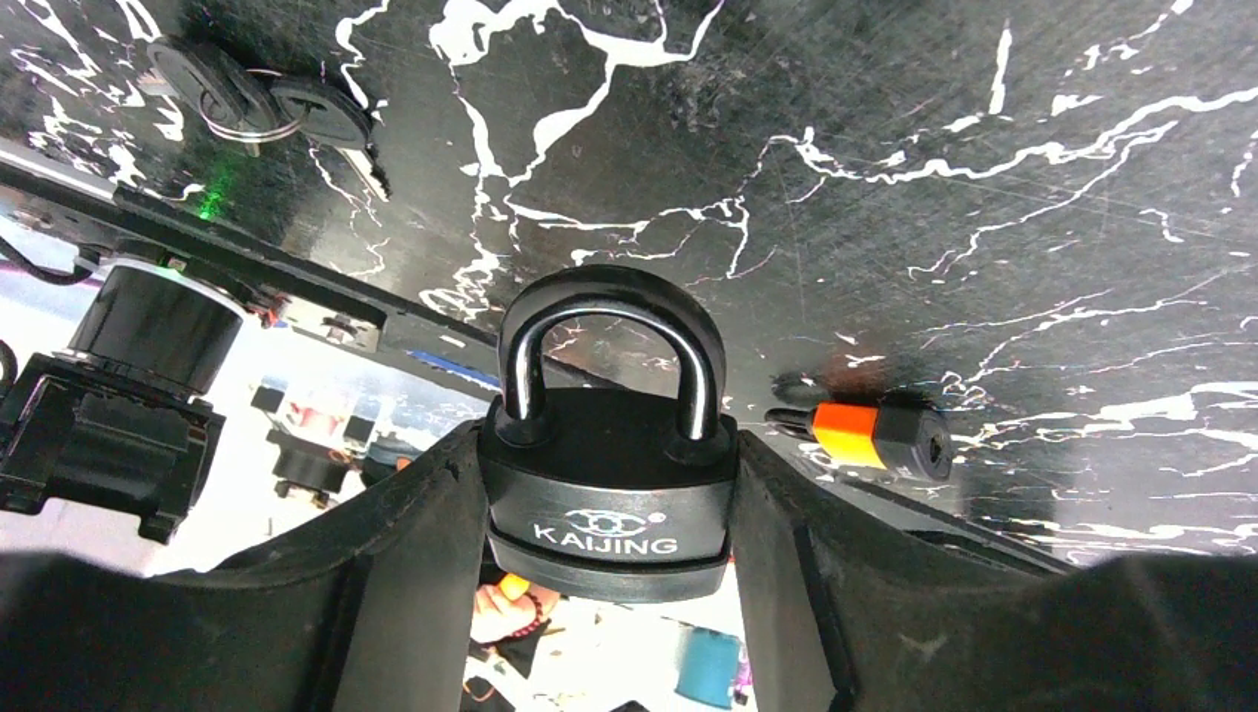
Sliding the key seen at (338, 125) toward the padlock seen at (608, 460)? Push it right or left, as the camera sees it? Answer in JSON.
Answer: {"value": "right"}
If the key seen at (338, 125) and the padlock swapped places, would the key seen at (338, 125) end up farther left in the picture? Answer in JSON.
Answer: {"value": "no"}
